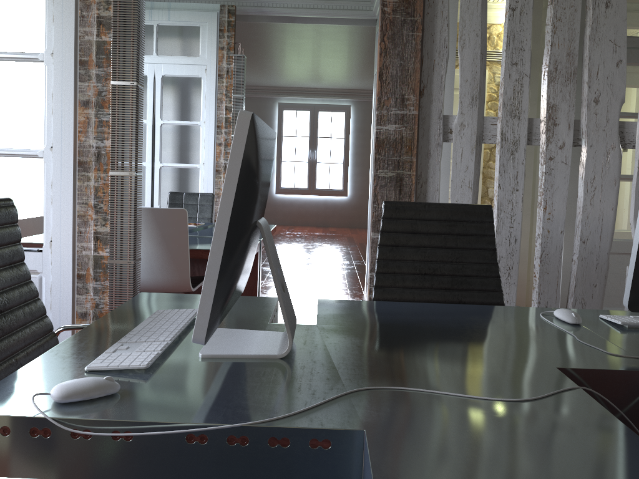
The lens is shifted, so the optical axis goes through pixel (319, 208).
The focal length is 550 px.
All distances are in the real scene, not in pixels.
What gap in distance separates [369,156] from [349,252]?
14.3 ft

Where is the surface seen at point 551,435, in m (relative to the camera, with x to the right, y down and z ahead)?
(0.35, 0.34, 0.82)

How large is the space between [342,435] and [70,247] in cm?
205

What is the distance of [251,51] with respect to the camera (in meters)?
8.56

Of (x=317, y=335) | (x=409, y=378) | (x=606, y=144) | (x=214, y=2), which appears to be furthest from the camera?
(x=214, y=2)

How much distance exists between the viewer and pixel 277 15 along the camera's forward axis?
5.80m

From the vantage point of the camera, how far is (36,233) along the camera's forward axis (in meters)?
2.53

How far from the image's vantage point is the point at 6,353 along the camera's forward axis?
4.19 feet

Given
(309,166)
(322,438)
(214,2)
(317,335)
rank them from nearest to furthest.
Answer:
(322,438)
(317,335)
(214,2)
(309,166)

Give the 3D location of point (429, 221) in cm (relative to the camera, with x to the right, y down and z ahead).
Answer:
(42, 5, 209)

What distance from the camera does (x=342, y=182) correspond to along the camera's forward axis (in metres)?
12.0

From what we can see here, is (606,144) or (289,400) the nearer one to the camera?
(289,400)

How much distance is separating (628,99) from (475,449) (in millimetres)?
6404

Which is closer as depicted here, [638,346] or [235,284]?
[235,284]

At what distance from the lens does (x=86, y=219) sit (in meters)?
2.49

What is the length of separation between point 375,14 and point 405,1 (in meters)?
3.57

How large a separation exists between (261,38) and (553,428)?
7472 mm

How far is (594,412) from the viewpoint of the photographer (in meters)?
0.91

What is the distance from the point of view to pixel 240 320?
141cm

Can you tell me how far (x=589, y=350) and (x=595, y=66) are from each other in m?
1.56

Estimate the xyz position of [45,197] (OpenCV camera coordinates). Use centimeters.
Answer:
(-124, -5, 251)

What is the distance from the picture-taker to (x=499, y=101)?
7.88 feet
